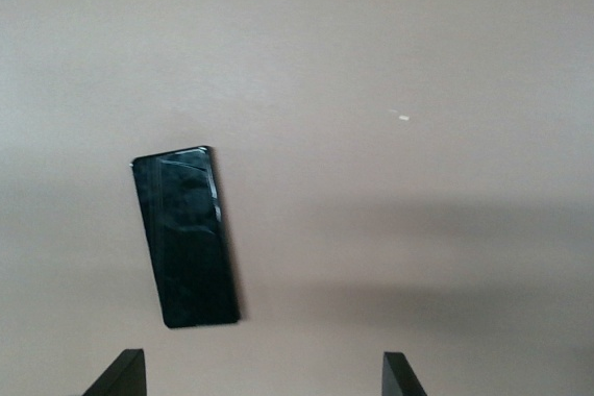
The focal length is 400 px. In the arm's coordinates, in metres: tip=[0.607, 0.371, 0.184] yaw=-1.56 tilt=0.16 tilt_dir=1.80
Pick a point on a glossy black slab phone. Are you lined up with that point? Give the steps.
Glossy black slab phone: pixel (177, 190)
Going straight down, the gripper lands at: (312, 252)
Error right in the picture ≈ -0.117 m
Error up in the picture ≈ 0.053 m
Picture right, in the arm's axes = (cos(yaw), sin(yaw)) = (cos(-1.56), sin(-1.56)) = (0.011, -1.000)
Picture up, in the arm's axes = (-sin(yaw), cos(yaw)) = (1.000, 0.011)
Move = error right · picture right + error up · picture up = -0.117 · (0.011, -1.000) + 0.053 · (1.000, 0.011) = (0.052, 0.118) m
New position = tip + move = (0.607, 0.371) + (0.052, 0.118) = (0.659, 0.489) m
Length of the move = √(0.052² + 0.118²) = 0.129 m
Lined up (within 0.02 m)? 0.129 ≥ 0.02, so no
